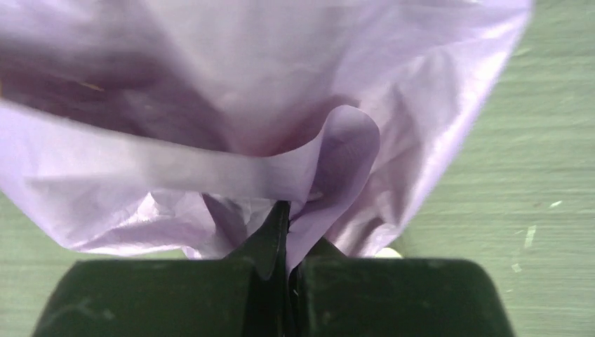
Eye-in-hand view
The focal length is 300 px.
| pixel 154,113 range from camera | 6 inches |
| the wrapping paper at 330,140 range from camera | 6 inches |
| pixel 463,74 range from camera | 5 inches |
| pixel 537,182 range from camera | 6 inches |
